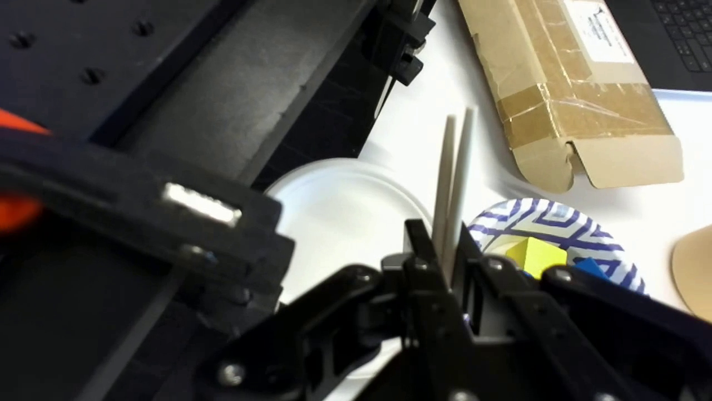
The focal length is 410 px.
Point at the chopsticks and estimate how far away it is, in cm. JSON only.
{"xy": [458, 166], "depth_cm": 14.9}
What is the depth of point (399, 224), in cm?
30.8
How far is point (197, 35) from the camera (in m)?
0.15
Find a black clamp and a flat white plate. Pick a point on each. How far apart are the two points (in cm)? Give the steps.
Black clamp: at (222, 211), depth: about 8.9 cm
Flat white plate: at (340, 216), depth: about 30.0 cm
Gap in the image plane: about 1.8 cm
Depth gap = 30.0 - 8.9 = 21.1 cm
Straight-line distance = sqrt(gap in the image plane^2 + depth gap^2) = sqrt(1.8^2 + 21.1^2) = 21.2 cm
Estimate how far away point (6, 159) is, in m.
0.09
